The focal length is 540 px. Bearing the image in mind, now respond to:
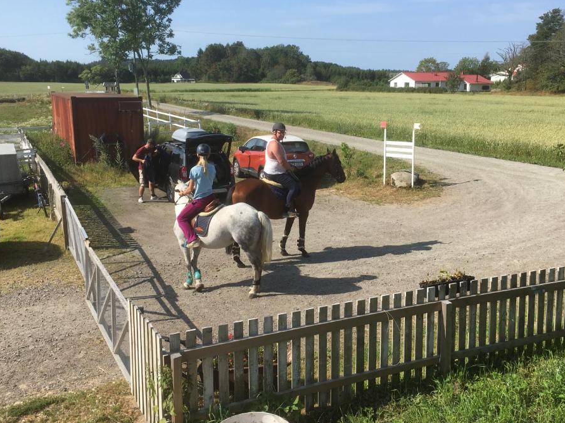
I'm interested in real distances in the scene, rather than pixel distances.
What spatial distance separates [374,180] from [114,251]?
989cm

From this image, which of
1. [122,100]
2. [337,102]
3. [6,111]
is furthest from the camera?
[337,102]

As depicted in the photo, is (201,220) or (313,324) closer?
(313,324)

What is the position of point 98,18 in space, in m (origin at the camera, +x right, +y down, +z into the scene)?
(-14.87, -15.61, 43.46)

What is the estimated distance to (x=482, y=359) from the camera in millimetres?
5883

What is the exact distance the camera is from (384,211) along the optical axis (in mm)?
14888

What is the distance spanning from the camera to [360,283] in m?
9.09

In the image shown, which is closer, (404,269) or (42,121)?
(404,269)

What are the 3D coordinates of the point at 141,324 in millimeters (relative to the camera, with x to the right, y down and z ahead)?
(-1247, 997, 4819)

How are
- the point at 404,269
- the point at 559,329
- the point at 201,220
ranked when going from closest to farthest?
the point at 559,329 → the point at 201,220 → the point at 404,269

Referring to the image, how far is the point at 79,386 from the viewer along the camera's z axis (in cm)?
583

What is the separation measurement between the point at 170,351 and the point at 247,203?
5682mm

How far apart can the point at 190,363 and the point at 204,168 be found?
13.6 feet

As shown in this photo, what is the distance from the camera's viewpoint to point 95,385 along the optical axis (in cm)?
582

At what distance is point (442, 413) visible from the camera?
16.0 feet

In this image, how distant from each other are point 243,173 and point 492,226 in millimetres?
9304

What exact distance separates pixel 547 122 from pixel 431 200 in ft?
91.5

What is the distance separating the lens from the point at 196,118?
3778cm

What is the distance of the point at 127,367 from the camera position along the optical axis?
5.75 meters

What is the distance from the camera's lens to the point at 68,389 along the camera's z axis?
5.76 m

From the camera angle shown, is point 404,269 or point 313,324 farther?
point 404,269

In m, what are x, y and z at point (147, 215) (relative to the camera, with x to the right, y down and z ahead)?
(-3.54, 0.12, 14.28)

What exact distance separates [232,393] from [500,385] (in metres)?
2.61
